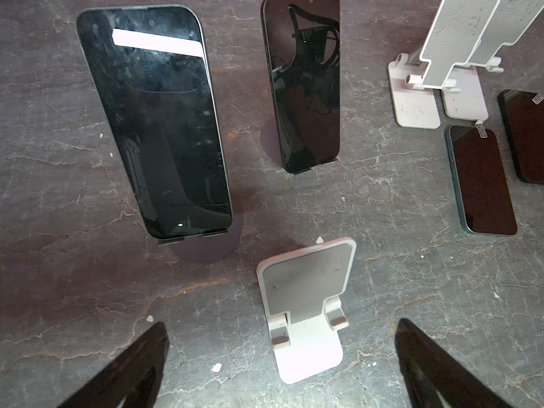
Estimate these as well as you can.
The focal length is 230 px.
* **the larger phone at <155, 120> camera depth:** 15.8 cm
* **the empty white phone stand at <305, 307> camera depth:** 18.4 cm
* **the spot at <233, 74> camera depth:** 33.0 cm
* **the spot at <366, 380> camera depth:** 22.8 cm
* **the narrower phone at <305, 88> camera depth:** 21.7 cm
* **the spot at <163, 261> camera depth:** 25.1 cm
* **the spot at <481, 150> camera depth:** 30.7 cm
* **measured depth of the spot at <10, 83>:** 30.3 cm
